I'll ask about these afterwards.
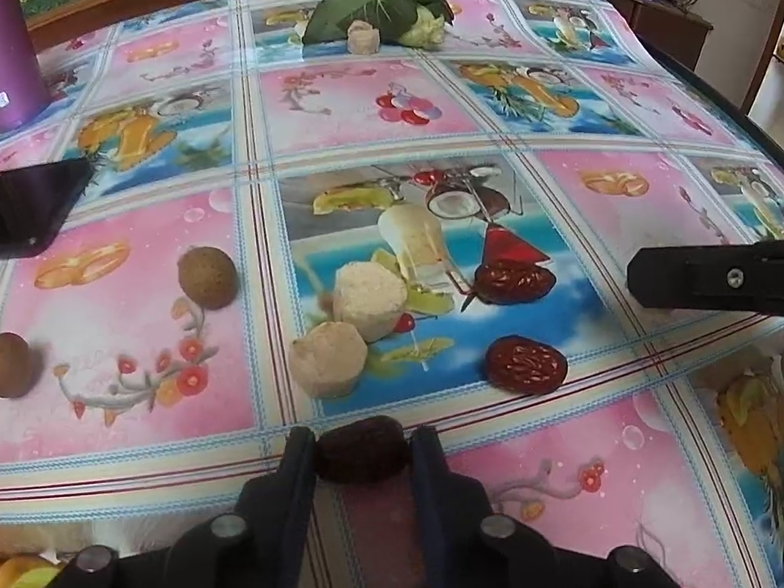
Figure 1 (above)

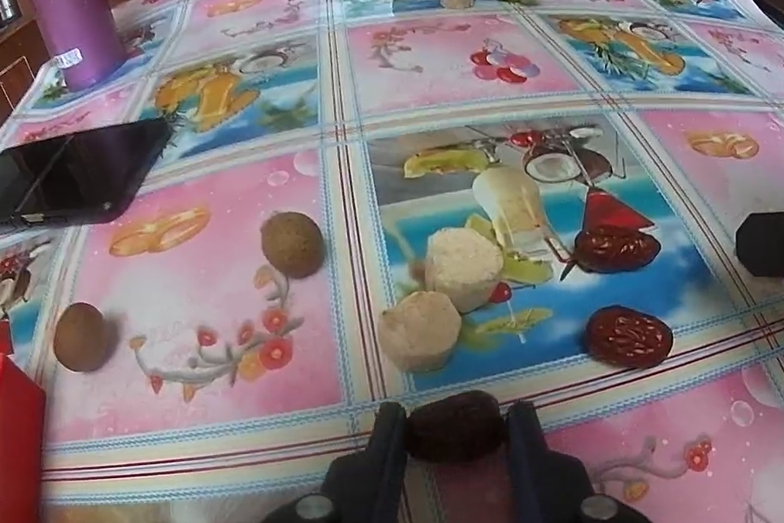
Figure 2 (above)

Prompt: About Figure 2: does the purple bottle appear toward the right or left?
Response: left

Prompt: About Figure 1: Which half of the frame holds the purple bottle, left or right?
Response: left

